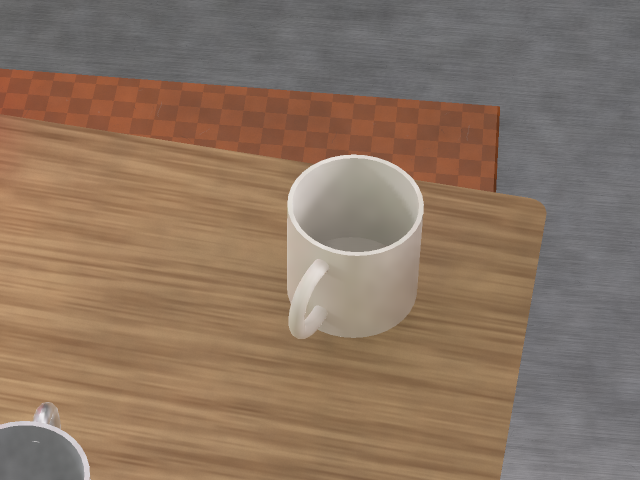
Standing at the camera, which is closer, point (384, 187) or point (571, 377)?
point (384, 187)

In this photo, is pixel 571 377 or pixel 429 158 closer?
pixel 429 158

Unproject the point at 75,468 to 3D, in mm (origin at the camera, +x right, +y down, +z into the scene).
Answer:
(-138, 129, 1179)

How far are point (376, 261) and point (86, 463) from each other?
0.778ft

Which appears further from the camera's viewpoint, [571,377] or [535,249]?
[571,377]

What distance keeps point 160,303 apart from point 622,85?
152.1cm

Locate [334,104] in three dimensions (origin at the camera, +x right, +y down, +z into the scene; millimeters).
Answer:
(10, -96, 1480)

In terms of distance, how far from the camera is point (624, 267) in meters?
2.559

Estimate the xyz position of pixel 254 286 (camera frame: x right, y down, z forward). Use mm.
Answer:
(-43, 30, 1365)

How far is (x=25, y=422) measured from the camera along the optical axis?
3.843 feet

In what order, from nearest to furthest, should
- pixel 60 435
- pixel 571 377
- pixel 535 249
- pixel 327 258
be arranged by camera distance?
pixel 60 435 → pixel 327 258 → pixel 535 249 → pixel 571 377

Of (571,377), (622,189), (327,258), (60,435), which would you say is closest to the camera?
(60,435)

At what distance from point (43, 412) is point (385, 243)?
29.5 cm

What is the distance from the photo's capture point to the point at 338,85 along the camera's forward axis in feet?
9.054

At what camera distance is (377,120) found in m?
1.470

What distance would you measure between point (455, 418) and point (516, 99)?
1490mm

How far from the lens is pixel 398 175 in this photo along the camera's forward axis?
132.7 cm

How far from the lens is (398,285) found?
1315 millimetres

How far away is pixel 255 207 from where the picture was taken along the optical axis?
1.411 meters

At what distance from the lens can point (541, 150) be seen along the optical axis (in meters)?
2.687

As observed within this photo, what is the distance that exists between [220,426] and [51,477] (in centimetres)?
12.8

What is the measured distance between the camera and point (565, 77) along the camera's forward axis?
2.777 m

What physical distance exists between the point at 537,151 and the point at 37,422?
159.2 centimetres
